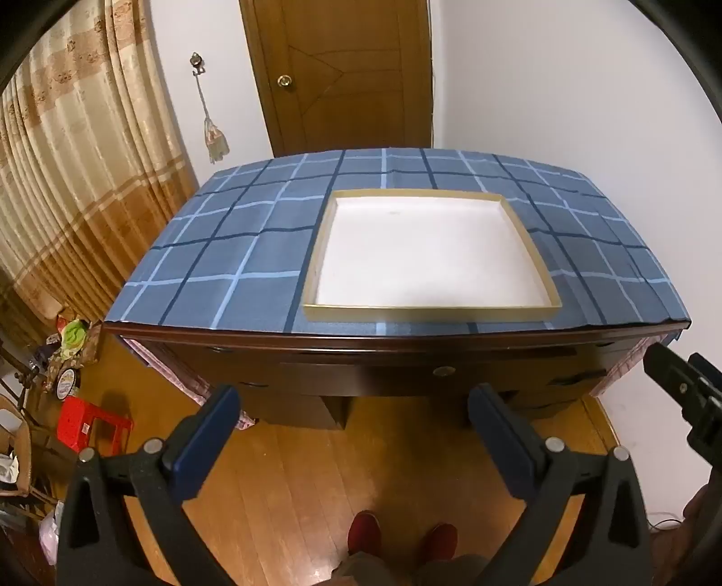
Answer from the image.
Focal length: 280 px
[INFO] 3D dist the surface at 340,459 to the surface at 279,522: 329 mm
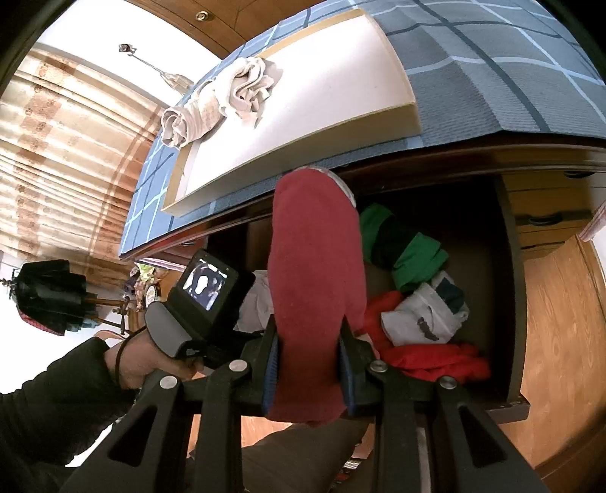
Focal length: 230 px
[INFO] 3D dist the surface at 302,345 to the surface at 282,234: 52 mm
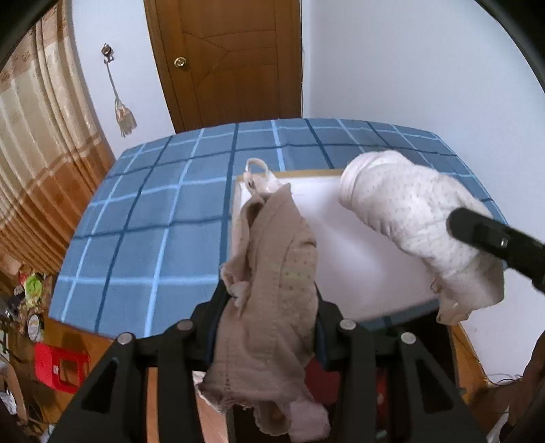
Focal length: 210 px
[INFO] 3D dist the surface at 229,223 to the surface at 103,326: 284 mm
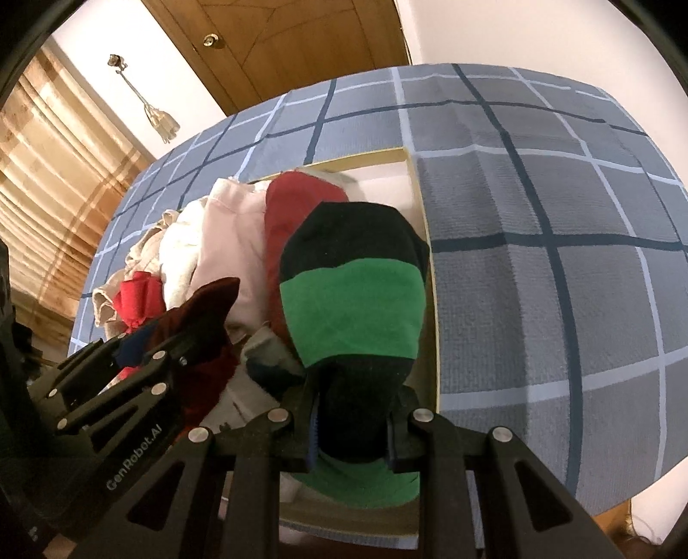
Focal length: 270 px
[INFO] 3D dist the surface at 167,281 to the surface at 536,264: 253 mm
